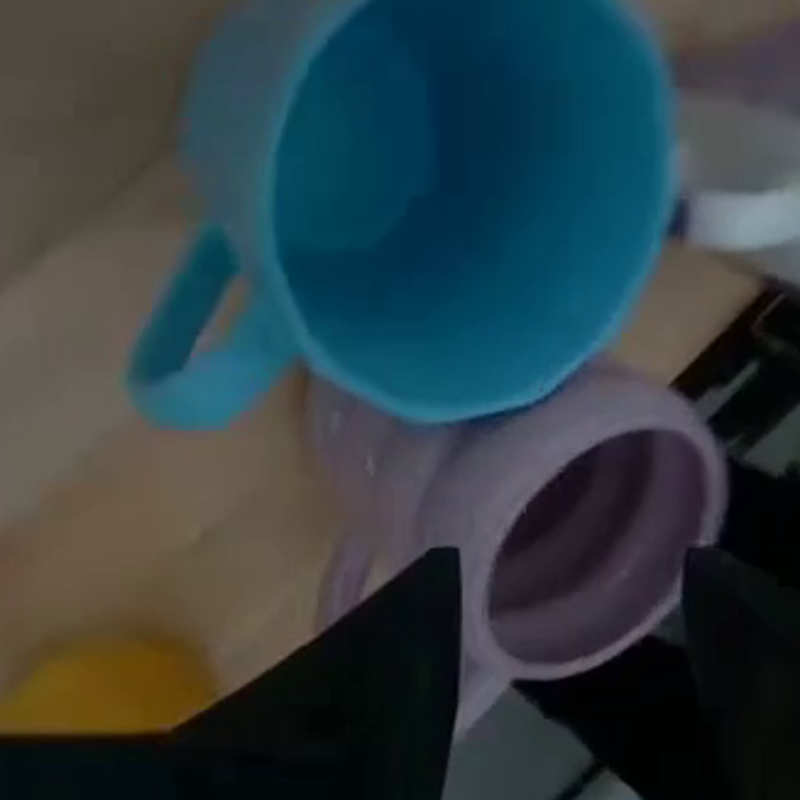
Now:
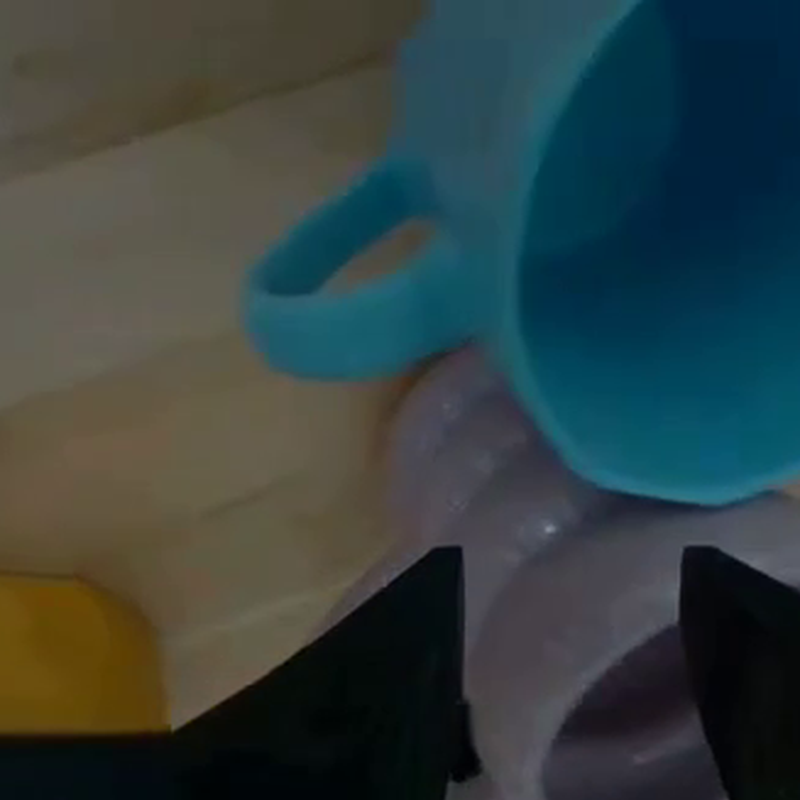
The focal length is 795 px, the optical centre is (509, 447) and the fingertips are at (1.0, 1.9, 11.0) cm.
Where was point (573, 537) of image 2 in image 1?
[448, 462]
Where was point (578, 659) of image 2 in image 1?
[483, 546]
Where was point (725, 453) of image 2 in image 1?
[518, 359]
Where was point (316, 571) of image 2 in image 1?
[302, 555]
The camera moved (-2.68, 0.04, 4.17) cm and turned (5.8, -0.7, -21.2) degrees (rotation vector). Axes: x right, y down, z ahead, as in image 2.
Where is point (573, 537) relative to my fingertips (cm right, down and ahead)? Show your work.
Same point in image 1: (448, 462)
Lens distortion: small
Without the rotation = (448, 462) rotated by (-5.8, 0.7, 21.2) degrees = (441, 520)
Shift in x = 441 - 573 = -132 px
Pixels from centre = 441 - 509 = -68 px
Depth = (focal length · move right - pixels from centre · move ahead) / shift = (795 · (-2.68) - (-68) · 4.17) / (-132) = (-2130.6 - (-283.56)) / (-132) = -1847.04 / (-132) = 14.0 cm
Right of the camera = (x - centre x) · depth / focal length = (573 - 509) · 14.0 / 795 = 1.1 cm
Down from the camera = (y - centre y) · depth / focal length = (537 - 447) · 14.0 / 795 = 1.6 cm
Offset = (right, down, depth) - fingertips = (1.1, 1.6, 14.0) - (1.0, 1.9, 11.0) = (0.1, -0.3, 3.0) cm
Between the fingers? no
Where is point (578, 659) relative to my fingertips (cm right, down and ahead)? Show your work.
Same point in image 1: (483, 546)
Lens distortion: small
Without the rotation = (483, 546) rotated by (-5.8, 0.7, 21.2) degrees = (443, 612)
Shift in x = 443 - 578 = -135 px
Pixels from centre = 443 - 509 = -66 px
Depth = (focal length · move right - pixels from centre · move ahead) / shift = (795 · (-2.68) - (-66) · 4.17) / (-135) = (-2130.6 - (-275.22)) / (-135) = -1855.38 / (-135) = 13.7 cm
Right of the camera = (x - centre x) · depth / focal length = (578 - 509) · 13.7 / 795 = 1.2 cm
Down from the camera = (y - centre y) · depth / focal length = (659 - 447) · 13.7 / 795 = 3.7 cm
Offset = (right, down, depth) - fingertips = (1.2, 3.7, 13.7) - (1.0, 1.9, 11.0) = (0.2, 1.8, 2.7) cm
Between the fingers? no
